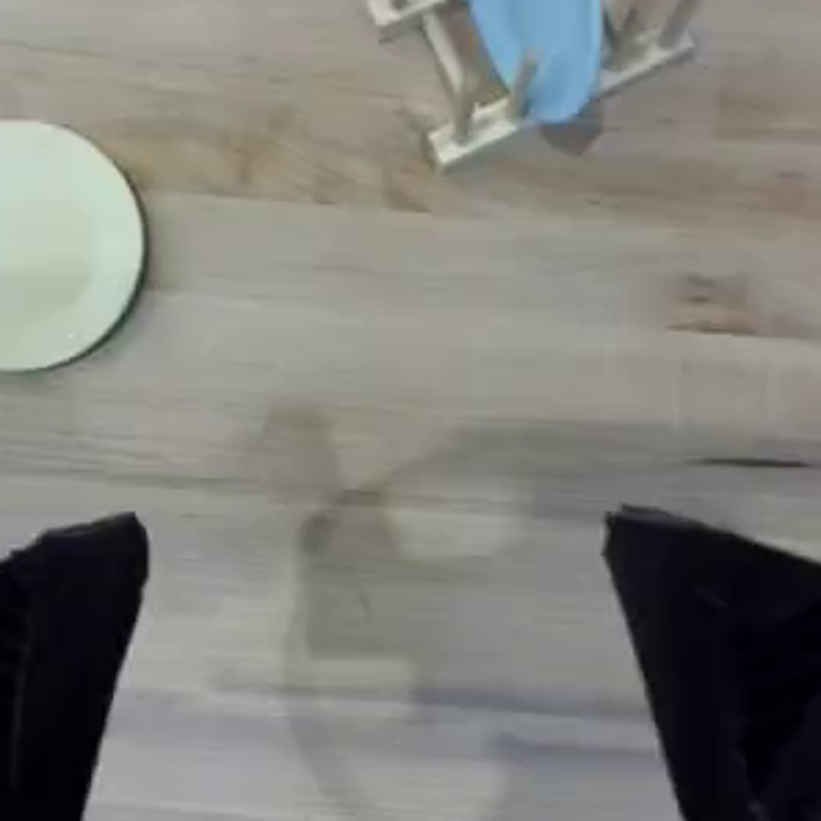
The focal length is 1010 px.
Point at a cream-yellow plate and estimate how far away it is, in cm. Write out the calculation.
Location: (15, 233)
Edges: (19, 123), (19, 369)
Apparent size = 369 - 123 = 246 px
Real size ≈ 11.3 cm
Distance from the camera = focal length * real size / apparent size = 1010 * 11.3 / 246 = 46.4 cm
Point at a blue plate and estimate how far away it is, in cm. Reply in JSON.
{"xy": [551, 20], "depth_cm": 39.8}
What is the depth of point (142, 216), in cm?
46.7
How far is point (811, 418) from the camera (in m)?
0.462
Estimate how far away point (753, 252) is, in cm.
46.5
